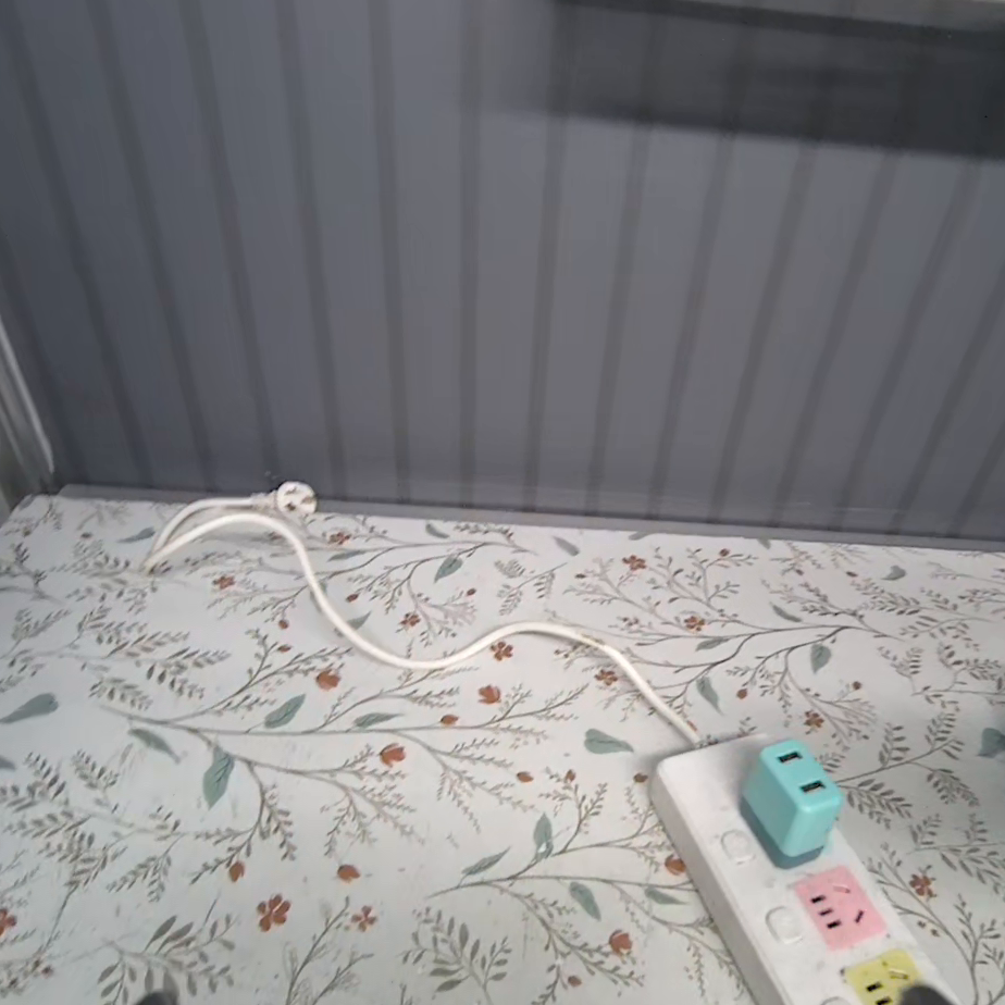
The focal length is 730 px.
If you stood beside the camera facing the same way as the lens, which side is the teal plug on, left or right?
Right
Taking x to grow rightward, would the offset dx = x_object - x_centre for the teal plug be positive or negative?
Positive
